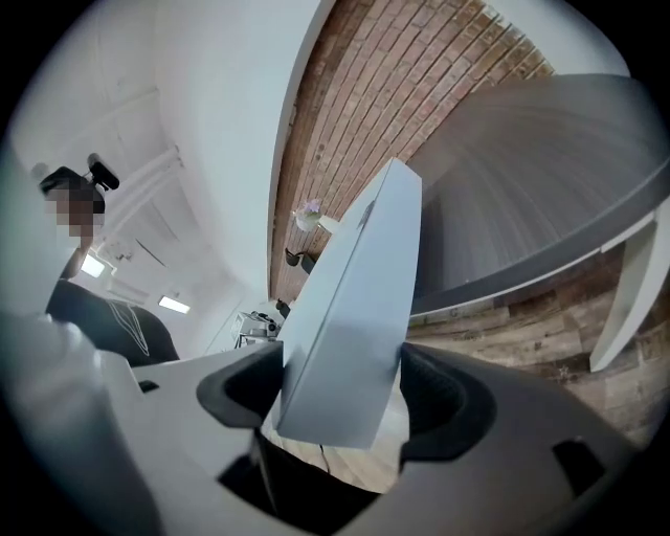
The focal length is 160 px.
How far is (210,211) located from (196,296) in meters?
2.910

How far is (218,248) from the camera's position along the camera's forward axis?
272.3cm

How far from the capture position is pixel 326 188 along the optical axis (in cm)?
102.5

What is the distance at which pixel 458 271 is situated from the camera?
114mm

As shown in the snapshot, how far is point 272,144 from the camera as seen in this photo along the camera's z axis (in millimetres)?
753

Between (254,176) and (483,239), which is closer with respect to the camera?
(483,239)

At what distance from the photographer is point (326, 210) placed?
3.874 feet

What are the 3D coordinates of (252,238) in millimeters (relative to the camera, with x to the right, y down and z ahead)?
(-1011, -350, 1751)

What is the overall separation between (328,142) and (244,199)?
3.062 feet

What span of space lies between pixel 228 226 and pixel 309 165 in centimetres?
152.5

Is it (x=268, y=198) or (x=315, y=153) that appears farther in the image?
(x=268, y=198)

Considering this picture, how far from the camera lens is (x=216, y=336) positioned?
3.435m

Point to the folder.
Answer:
[351, 304]

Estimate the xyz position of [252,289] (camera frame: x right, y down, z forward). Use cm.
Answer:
(-226.4, 60.1, 393.3)

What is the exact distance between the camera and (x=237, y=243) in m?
2.094

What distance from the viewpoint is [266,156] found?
832 millimetres

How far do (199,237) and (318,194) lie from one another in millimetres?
2897

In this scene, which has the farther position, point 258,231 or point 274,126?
point 258,231
